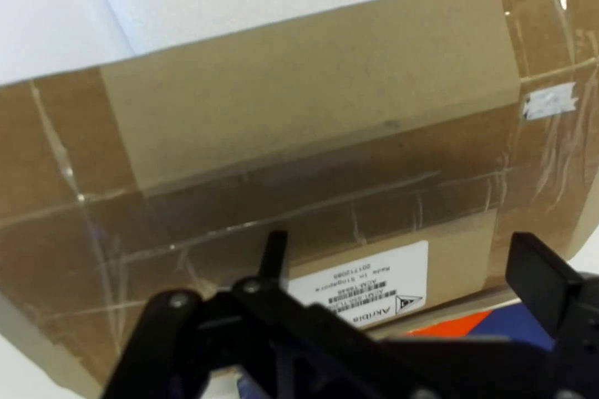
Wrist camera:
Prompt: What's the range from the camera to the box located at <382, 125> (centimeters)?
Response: 13.9 centimeters.

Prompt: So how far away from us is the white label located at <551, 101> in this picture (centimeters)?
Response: 14.5 centimeters.

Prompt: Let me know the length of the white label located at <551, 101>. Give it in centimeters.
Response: 1.8 centimeters.

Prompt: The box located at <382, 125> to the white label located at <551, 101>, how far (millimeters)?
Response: 62 millimeters.

